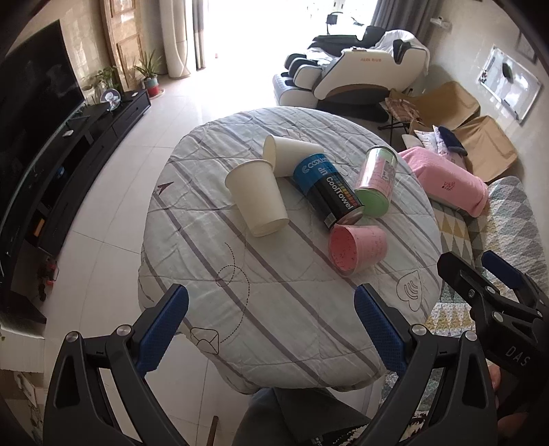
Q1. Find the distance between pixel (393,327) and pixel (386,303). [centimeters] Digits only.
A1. 24.2

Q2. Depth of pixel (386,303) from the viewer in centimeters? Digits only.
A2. 26.5

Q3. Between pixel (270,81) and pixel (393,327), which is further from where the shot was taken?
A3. pixel (270,81)

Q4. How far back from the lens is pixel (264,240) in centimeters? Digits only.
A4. 29.7

